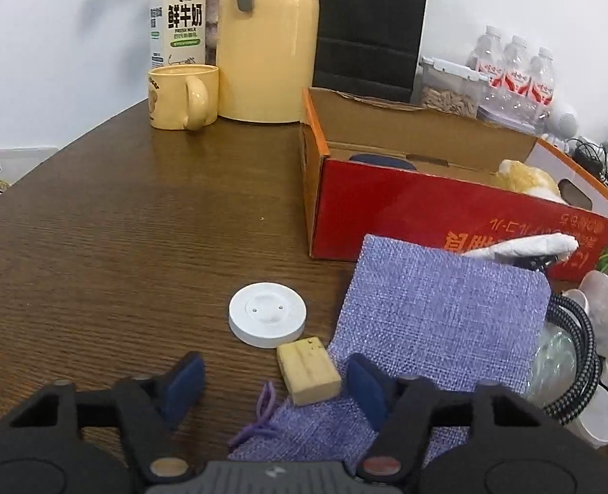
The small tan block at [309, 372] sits 152 mm from the camera.
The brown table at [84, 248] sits 226 mm from the camera.
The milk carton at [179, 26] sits 470 mm from the camera.
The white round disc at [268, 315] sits 185 mm from the camera.
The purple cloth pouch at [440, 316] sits 153 mm from the camera.
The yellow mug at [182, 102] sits 411 mm from the camera.
